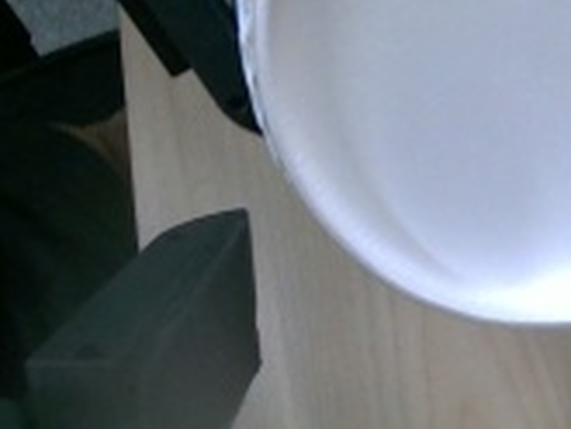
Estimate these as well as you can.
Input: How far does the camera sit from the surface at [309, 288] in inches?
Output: 7.0 in or so.
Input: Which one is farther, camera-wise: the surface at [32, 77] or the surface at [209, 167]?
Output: The surface at [32, 77] sits farther back.
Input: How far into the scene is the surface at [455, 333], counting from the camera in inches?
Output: Looks like 6.3 in.
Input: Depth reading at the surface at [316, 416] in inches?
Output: Roughly 6.5 in.
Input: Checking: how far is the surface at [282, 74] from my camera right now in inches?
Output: It's roughly 3.5 in from the lens.
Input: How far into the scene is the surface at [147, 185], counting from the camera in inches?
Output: 8.0 in from the camera.
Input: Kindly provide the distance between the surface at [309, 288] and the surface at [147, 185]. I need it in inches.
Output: 2.1 in or so.
